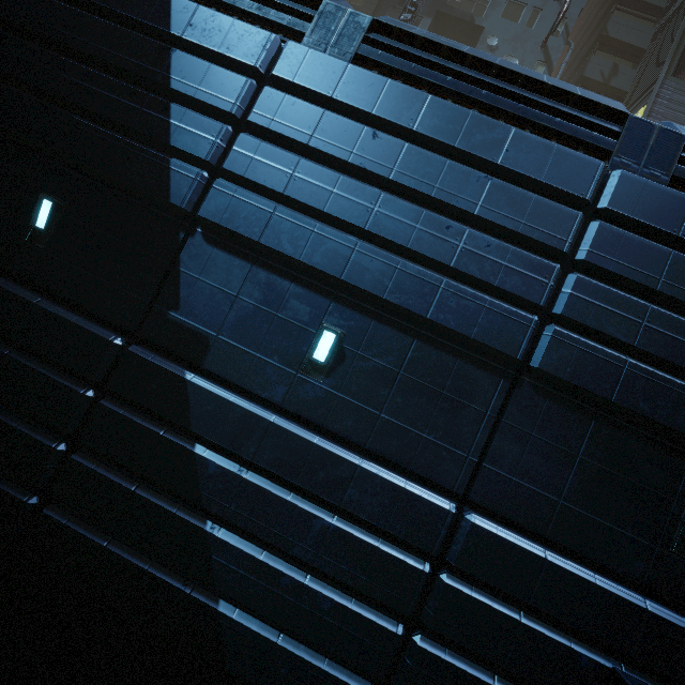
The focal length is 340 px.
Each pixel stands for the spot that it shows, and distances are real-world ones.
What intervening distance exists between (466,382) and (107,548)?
6.14 meters

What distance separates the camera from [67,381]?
562cm

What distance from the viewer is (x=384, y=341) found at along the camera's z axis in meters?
5.61

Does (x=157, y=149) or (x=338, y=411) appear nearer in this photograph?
(x=338, y=411)

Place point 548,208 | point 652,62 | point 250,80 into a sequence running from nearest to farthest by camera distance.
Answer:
point 548,208, point 250,80, point 652,62

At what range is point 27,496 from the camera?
215 inches

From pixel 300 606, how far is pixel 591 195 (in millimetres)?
7774

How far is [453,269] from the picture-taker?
5.48m

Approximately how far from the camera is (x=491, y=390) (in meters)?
5.45

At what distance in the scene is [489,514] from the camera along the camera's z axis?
5.46 meters

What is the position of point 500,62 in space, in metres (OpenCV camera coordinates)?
(3.01, -5.33, 6.52)

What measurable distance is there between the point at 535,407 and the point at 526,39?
24108mm

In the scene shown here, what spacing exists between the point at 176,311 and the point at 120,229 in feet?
6.01

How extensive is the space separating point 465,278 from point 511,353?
4.50 ft

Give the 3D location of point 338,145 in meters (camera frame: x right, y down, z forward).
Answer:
(-0.06, -3.33, 5.77)

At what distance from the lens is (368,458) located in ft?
18.1

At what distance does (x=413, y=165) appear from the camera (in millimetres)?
5668

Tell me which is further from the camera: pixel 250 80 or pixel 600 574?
pixel 250 80

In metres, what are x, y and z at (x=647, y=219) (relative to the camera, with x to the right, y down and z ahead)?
(4.80, -1.93, 5.39)

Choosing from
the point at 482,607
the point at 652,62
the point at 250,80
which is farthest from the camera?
the point at 652,62

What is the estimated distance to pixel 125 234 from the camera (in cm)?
602

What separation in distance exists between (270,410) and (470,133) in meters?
5.66

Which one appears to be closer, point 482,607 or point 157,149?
point 482,607
